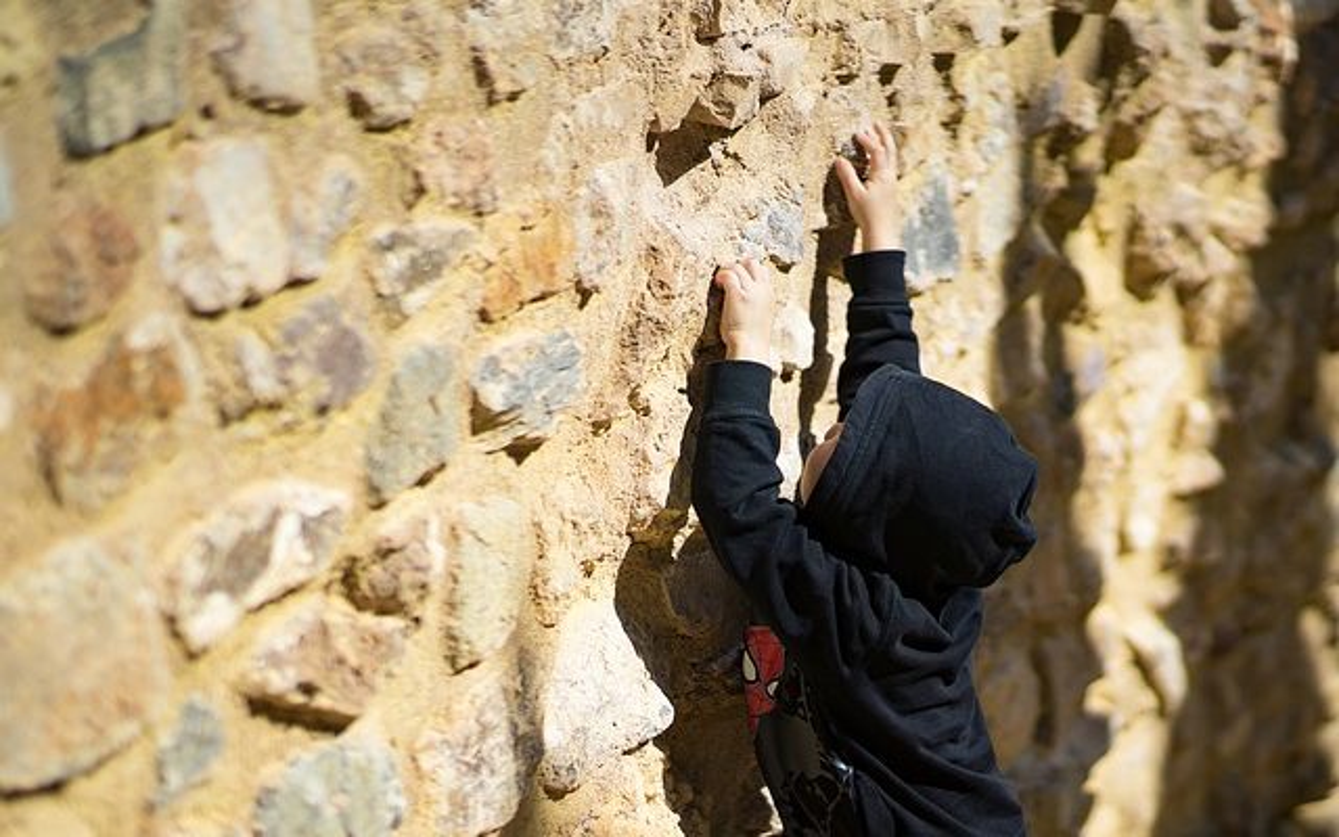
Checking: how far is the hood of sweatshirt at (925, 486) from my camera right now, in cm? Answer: 235.6 centimeters
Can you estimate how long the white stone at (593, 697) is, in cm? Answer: 16.9 centimeters
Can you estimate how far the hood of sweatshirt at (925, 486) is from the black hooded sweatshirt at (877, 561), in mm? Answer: 92 millimeters
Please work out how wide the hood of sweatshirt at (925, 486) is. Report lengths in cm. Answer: 20.9 centimeters
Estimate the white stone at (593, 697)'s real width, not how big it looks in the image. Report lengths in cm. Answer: 11.6 centimeters
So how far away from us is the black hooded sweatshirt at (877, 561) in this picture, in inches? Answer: 94.3 inches
